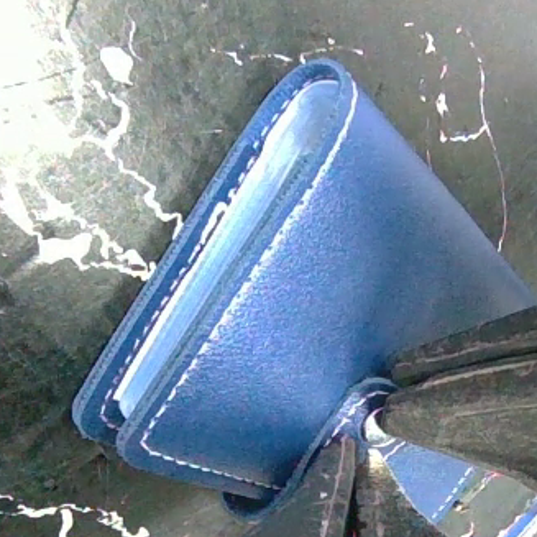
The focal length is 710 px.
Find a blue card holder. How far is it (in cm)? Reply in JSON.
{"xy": [330, 263], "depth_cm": 12.9}
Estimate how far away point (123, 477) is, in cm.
13.6
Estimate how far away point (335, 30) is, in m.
0.126
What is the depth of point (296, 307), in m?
0.128
